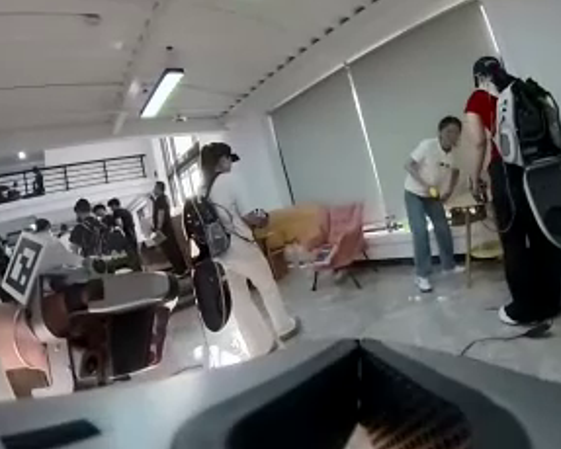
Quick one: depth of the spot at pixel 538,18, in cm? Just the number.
143.1
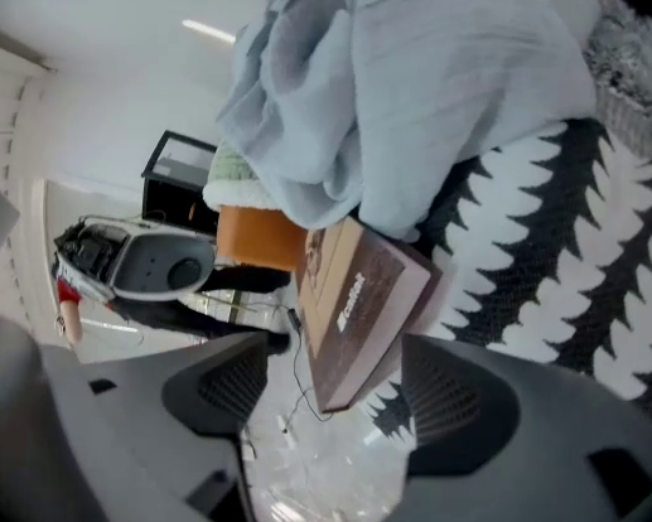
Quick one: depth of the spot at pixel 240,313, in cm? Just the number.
208.4
